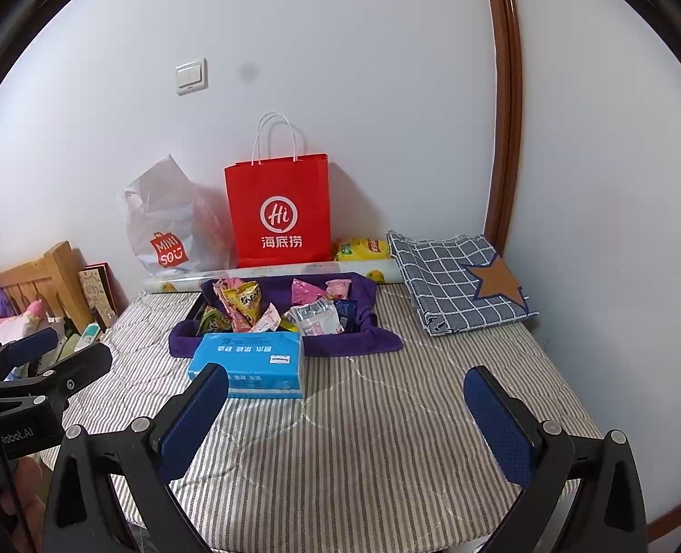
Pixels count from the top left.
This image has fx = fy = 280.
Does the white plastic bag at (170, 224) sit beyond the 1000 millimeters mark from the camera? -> No.
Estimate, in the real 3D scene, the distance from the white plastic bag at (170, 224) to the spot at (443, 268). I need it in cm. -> 62.0 centimeters.
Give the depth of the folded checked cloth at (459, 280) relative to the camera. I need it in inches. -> 22.1 inches.
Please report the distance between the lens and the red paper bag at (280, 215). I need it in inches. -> 23.2 inches.
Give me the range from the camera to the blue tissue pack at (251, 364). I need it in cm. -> 32.9 centimeters.
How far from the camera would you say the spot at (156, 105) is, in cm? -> 50.7 centimeters.
